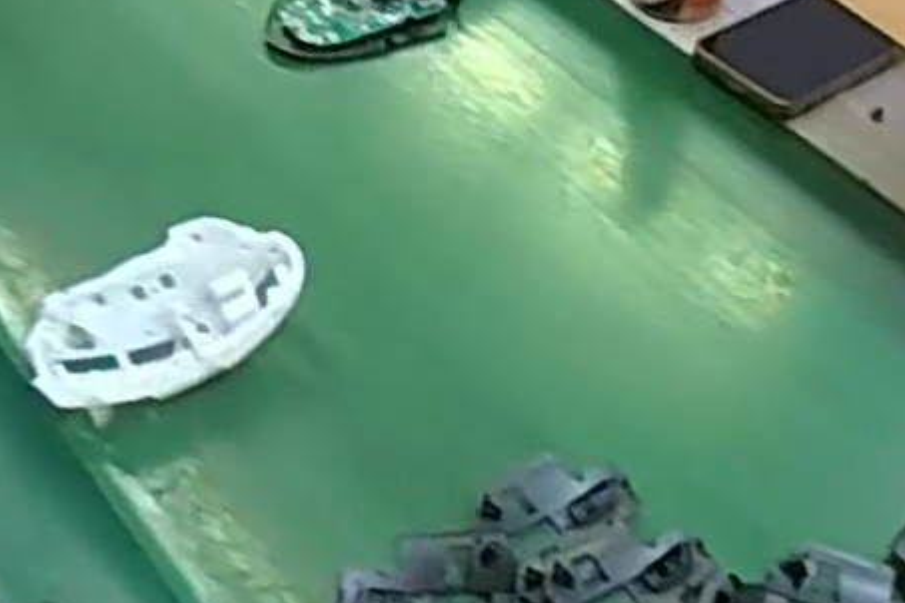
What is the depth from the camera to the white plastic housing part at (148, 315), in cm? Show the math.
Opposite edges: (35, 389), (299, 245)
Actual span parallel to the image plane: about 12.8 cm
Apparent span = sqrt((299 - 35)^2 + (389 - 245)^2) = 301 px
Focal length: about 1300 px
Distance = focal length * actual span / apparent span = 1300 * 12.8 / 301 = 55.3 cm
